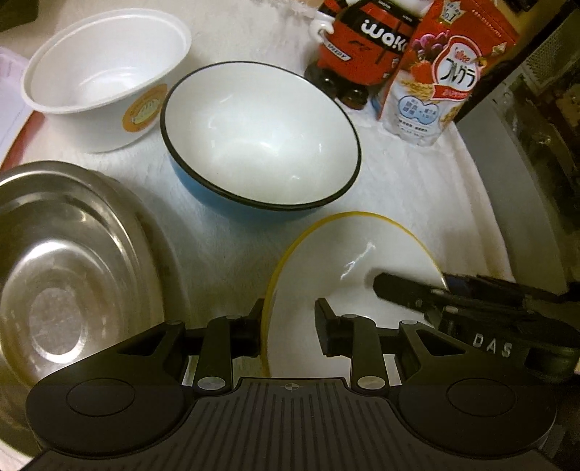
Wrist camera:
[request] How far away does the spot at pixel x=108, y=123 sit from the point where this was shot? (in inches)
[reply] 5.8in
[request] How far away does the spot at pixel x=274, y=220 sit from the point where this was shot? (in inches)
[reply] 6.3in
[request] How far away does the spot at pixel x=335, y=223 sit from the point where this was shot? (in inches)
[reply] 6.4in
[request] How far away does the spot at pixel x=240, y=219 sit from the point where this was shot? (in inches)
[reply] 6.4in
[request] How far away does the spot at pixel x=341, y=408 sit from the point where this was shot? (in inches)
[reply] 2.1in
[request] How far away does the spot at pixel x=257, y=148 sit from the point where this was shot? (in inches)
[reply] 9.6in
